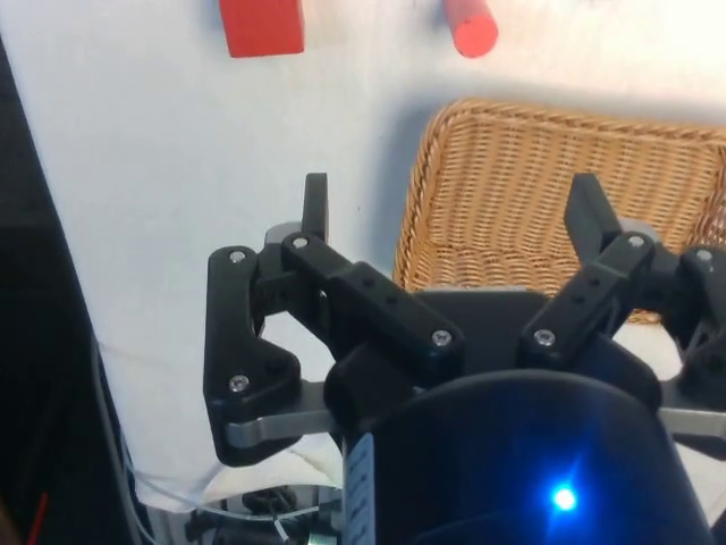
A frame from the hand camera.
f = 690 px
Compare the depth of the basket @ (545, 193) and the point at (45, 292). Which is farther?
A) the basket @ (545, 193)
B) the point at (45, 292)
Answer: B
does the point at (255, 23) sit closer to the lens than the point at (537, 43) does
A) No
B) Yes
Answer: B
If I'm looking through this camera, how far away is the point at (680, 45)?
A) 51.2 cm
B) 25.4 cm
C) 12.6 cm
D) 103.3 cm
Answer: A
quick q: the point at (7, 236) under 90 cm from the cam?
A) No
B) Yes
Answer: A
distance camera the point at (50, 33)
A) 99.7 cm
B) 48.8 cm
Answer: B
